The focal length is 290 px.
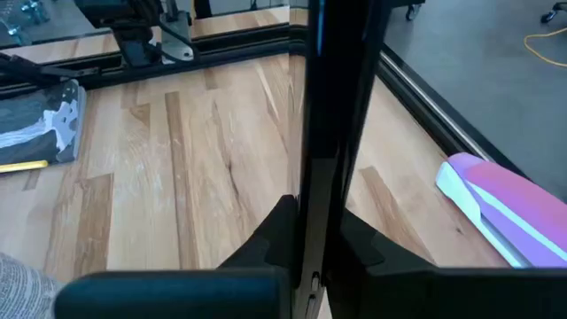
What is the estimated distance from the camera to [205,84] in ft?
1.527

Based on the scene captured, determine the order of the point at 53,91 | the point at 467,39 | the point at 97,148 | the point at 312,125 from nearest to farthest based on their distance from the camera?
the point at 312,125
the point at 97,148
the point at 53,91
the point at 467,39

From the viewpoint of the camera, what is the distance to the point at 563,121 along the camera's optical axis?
1.605 metres

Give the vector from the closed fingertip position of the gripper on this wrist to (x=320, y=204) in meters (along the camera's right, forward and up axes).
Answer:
(-0.002, -0.042, 0.009)

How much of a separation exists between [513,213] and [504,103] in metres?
1.902

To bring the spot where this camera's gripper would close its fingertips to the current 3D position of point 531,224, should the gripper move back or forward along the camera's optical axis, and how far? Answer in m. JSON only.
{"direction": "forward", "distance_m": 0.129}

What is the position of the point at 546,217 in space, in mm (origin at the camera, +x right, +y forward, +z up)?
(219, 236, -46)

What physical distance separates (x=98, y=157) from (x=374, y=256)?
1.324 ft

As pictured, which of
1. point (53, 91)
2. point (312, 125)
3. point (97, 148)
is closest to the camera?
point (312, 125)

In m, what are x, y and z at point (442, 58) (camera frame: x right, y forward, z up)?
(1.145, 2.036, 0.737)

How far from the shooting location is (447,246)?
28.5 cm

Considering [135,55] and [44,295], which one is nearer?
[44,295]

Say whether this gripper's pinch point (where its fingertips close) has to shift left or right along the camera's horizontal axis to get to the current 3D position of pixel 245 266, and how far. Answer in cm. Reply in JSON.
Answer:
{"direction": "left", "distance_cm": 1.8}

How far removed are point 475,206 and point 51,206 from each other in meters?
0.460

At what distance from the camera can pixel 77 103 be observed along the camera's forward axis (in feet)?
1.378

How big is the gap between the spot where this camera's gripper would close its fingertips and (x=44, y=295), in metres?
0.223

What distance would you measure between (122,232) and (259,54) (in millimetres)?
359

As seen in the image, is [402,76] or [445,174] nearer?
[445,174]

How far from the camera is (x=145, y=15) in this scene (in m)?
0.410

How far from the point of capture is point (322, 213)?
6.8cm

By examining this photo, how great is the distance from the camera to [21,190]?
1.112 ft

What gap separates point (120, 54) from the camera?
0.493 meters

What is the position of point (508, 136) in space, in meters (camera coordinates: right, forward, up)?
(1.236, 1.550, 0.138)

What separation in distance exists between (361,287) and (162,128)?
39.6 centimetres

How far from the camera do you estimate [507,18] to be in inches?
93.79

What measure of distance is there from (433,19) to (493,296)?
2.937 meters
